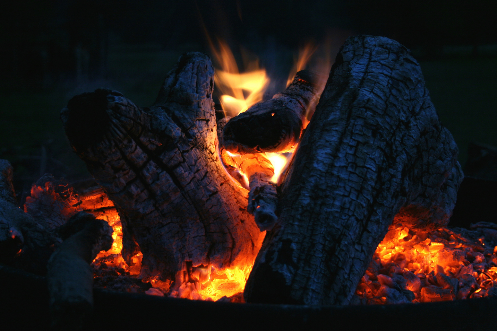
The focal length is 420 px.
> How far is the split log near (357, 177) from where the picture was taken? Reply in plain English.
Maybe 53.7 cm.
